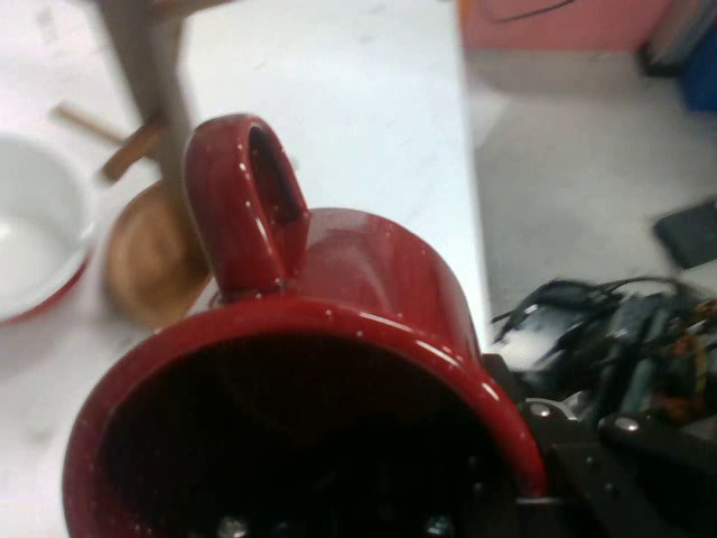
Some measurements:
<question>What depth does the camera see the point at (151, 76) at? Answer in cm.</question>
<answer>It's about 29.2 cm away.</answer>
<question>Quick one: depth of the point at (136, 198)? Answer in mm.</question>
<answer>529 mm, roughly.</answer>
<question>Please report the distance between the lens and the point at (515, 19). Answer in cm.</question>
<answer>Its depth is about 131.9 cm.</answer>
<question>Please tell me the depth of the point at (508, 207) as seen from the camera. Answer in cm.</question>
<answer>The depth is 126.8 cm.</answer>
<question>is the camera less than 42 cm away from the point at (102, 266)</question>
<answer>No.</answer>
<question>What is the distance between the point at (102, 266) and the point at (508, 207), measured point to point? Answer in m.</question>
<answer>0.886 m</answer>
